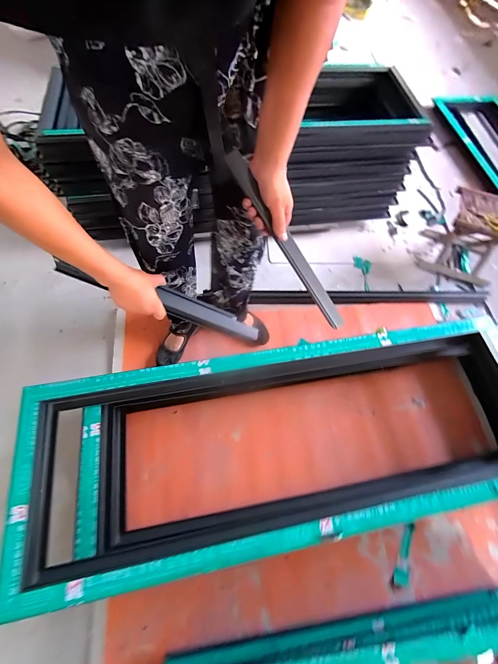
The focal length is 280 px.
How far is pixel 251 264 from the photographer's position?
812 mm

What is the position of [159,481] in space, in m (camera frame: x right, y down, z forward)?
(-0.293, 0.488, 0.924)

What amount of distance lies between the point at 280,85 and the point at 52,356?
123.7 centimetres

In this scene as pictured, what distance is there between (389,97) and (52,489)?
1.829 metres

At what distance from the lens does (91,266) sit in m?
0.460

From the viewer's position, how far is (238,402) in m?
0.974

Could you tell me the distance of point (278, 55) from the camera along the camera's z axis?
36.4 cm

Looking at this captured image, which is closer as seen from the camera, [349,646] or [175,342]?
[349,646]

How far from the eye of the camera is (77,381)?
78.0 centimetres

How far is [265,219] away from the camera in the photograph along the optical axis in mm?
487

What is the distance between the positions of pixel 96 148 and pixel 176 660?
1.164 meters

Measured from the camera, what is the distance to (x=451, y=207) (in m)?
1.474

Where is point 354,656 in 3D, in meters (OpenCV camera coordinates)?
(0.230, 0.705, 0.615)

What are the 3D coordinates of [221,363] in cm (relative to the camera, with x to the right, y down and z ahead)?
(-8.1, 9.3, 82.2)

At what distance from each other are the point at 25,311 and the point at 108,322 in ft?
1.289

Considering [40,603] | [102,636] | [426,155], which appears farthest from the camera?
[426,155]

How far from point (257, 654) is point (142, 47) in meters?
1.223

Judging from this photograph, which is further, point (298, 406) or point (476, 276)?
point (476, 276)

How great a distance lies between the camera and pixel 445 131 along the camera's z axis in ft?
5.880

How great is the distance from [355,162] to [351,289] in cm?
55.0

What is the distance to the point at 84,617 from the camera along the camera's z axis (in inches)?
32.19

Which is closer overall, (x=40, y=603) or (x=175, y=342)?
(x=40, y=603)

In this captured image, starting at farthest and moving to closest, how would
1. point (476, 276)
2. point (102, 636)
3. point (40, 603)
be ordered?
point (476, 276), point (102, 636), point (40, 603)
